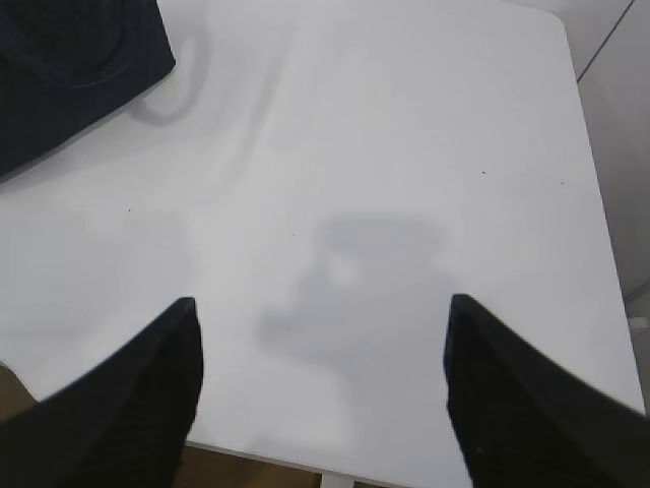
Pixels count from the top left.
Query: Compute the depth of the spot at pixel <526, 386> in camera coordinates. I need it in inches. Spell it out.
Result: three inches
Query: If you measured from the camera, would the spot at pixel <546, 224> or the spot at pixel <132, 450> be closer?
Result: the spot at pixel <132, 450>
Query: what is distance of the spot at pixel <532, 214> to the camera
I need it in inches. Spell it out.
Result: eighteen inches
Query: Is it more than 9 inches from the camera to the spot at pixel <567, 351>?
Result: yes
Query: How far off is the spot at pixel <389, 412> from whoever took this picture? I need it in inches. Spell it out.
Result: thirteen inches
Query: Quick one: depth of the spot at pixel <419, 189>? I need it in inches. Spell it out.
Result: eighteen inches
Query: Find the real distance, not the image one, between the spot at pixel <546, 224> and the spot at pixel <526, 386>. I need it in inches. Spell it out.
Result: sixteen inches
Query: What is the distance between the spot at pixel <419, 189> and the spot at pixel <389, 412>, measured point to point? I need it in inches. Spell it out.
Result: eight inches
